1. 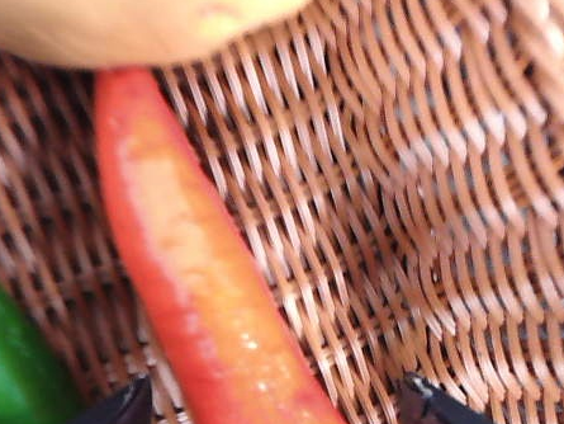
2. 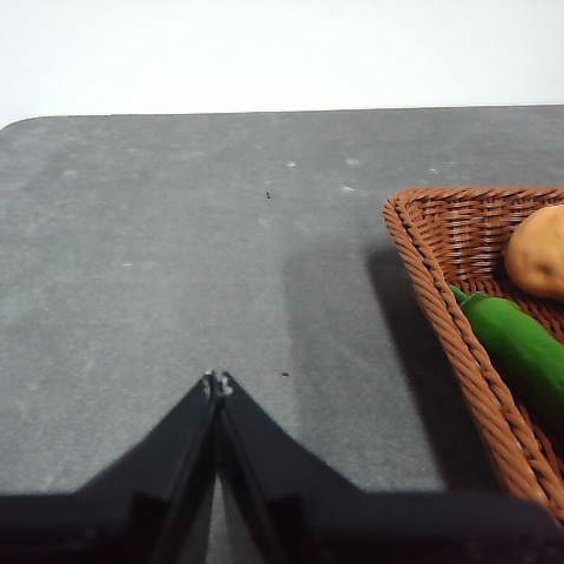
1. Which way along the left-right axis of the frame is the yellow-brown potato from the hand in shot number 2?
right
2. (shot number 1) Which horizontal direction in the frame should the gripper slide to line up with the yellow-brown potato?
left
